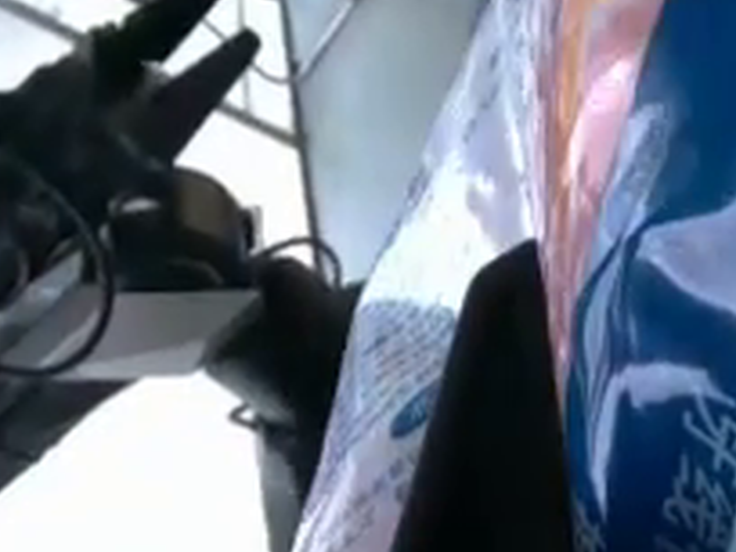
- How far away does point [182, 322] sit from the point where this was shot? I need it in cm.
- Approximately 59.6 centimetres.
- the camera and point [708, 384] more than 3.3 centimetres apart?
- yes
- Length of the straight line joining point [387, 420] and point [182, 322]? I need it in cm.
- 47.2 centimetres
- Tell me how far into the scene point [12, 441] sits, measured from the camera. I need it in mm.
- 602 millimetres, roughly.
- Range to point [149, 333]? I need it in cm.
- Maybe 58.7 centimetres.
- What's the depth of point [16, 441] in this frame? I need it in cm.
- Depth: 60.1 centimetres.
